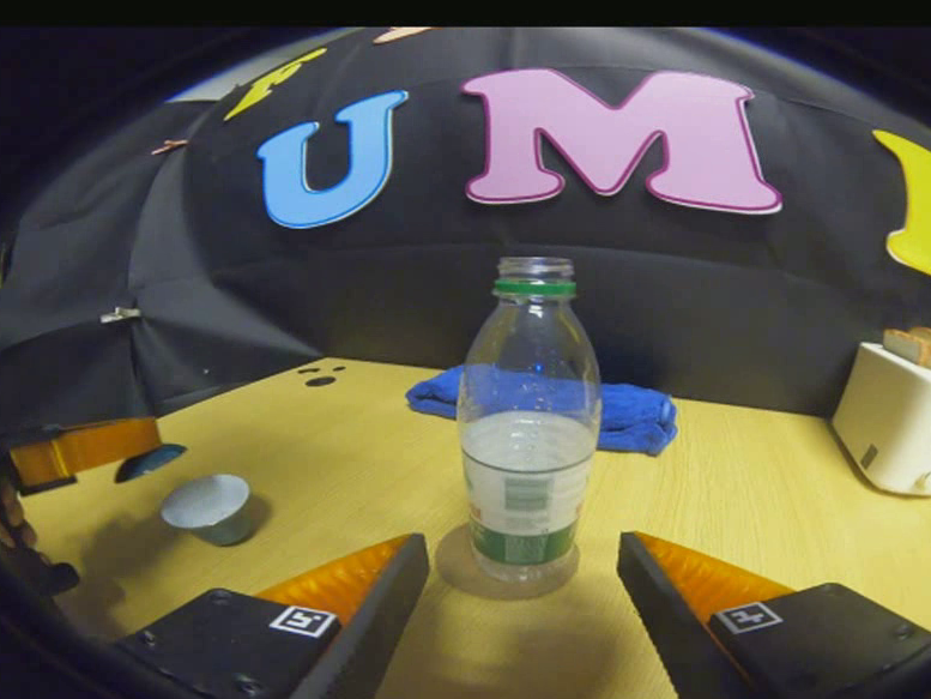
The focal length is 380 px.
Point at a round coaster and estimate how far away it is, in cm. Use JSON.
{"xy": [517, 589], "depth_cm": 22.5}
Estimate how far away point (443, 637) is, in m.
0.187
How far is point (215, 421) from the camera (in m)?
0.476
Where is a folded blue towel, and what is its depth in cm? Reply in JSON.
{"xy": [633, 413], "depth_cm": 43.7}
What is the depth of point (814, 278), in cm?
36.4
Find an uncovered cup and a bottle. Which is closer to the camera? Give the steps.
Uncovered cup: pixel (210, 507), depth ≈ 25.0 cm
Bottle: pixel (529, 429), depth ≈ 16.8 cm
Comparison: 16.8 < 25.0
Closer: bottle
